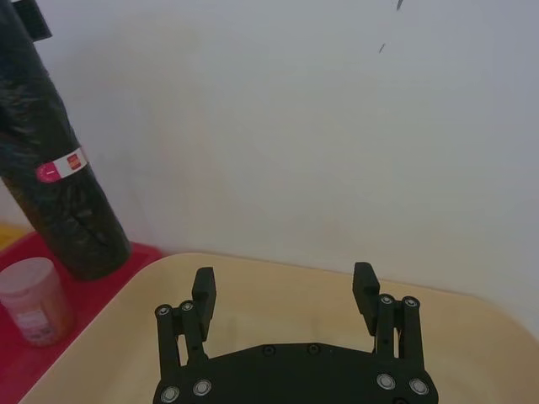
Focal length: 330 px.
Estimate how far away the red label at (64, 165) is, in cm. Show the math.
Real size: about 2.4 cm
Opposite edges: (38, 178), (84, 157)
Size in the image = sqrt((84 - 38)^2 + (178 - 157)^2) = 51 px
Depth = focal length * real size / size in the image = 330 * 2.4 / 51 = 15.5 cm
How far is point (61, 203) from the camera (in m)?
0.171
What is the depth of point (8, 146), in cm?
15.1
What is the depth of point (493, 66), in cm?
21.5
